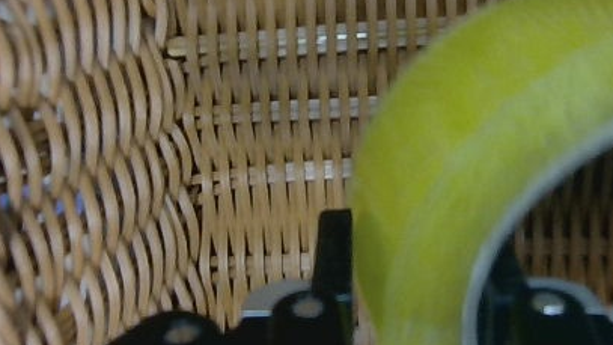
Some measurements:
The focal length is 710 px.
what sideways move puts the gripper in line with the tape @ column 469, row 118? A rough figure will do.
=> right by 1 centimetre
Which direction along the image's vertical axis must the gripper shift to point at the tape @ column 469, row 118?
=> up
